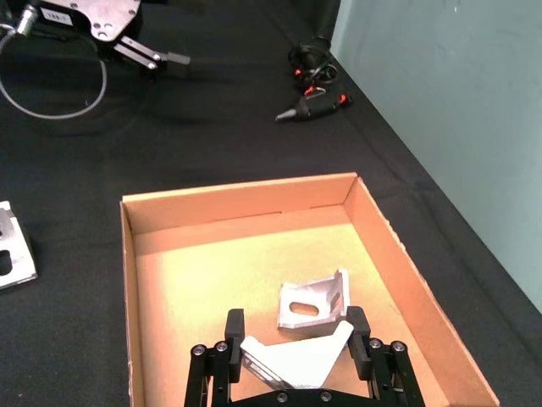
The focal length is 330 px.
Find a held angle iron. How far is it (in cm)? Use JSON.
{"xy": [292, 361], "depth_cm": 13.6}
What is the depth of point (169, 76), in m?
0.424
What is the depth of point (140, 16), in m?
0.292
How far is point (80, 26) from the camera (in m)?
0.275
